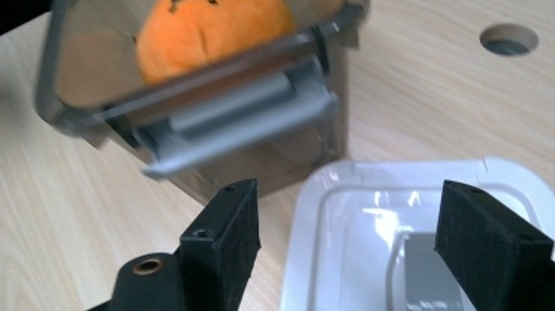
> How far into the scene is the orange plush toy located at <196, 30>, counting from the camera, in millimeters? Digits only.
201
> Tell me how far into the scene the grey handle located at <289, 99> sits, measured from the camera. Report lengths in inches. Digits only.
6.0
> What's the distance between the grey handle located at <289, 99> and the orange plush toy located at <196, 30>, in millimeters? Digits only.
95
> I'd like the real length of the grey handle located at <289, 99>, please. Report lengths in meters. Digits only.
0.088
